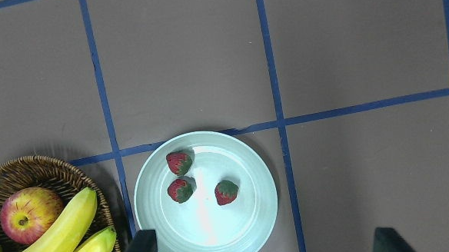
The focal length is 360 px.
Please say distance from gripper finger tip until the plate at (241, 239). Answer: 0.363 m, roughly.
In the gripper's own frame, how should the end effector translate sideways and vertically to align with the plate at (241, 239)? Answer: Move the gripper 0.016 m to the left and 0.160 m down.
